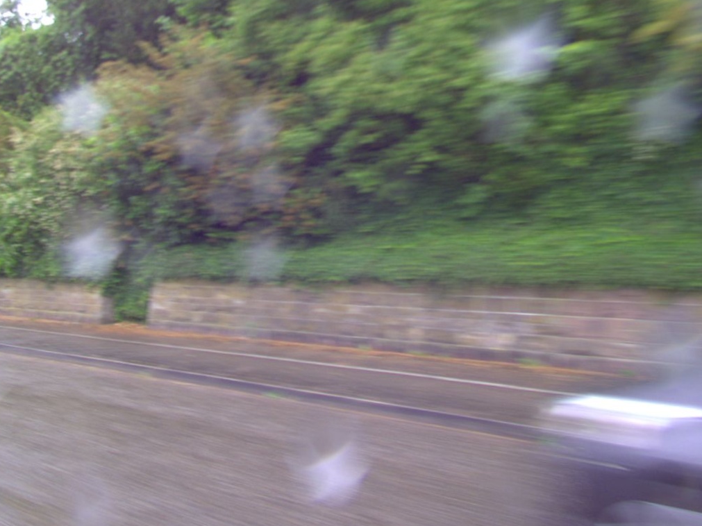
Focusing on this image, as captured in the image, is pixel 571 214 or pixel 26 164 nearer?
pixel 571 214

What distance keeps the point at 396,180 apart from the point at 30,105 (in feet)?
48.3

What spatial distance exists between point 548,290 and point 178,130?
19.8ft

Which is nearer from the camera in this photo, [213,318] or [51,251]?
[213,318]

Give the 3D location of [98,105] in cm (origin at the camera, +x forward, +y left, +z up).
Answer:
(1427, 543, 329)

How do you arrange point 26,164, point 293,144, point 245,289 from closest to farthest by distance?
point 293,144
point 245,289
point 26,164

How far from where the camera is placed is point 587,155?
9.20 metres

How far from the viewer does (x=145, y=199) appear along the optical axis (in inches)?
500

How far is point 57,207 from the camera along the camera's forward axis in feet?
45.7

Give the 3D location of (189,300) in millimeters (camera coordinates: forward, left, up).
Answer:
(12405, 2944, -659)

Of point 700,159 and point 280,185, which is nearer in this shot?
point 700,159

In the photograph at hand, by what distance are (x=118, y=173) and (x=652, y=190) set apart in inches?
352

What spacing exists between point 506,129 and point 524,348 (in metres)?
2.81

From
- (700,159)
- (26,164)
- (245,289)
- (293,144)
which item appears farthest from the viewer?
(26,164)

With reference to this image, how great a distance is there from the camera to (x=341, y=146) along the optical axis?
34.9 ft

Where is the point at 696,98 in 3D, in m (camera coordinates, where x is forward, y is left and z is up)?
(8.77, -4.04, 1.90)

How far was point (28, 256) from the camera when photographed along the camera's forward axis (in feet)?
48.9

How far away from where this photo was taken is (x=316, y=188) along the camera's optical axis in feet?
36.1

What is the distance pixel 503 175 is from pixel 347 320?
3060 mm

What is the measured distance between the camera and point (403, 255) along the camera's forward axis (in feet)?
33.3

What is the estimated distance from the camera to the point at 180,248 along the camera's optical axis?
12862mm

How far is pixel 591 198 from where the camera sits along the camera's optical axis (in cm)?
924

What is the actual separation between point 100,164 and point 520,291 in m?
8.94
